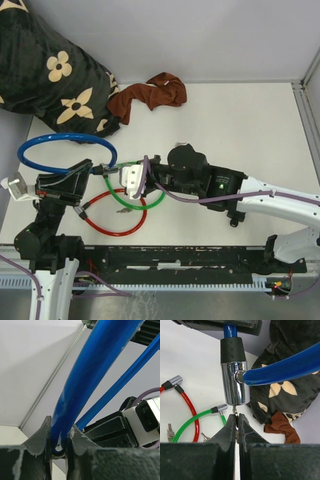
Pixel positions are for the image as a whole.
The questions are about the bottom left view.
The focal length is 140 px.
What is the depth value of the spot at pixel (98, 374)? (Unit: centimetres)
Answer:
6.6 cm
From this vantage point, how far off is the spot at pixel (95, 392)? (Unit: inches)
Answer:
38.6 in
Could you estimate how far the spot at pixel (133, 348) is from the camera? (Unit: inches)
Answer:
38.4 in
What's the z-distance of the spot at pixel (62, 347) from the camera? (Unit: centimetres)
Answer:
106.8 cm
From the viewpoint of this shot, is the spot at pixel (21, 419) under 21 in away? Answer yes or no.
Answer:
no
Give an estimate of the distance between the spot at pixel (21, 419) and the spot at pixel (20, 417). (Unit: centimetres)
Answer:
3.4 cm
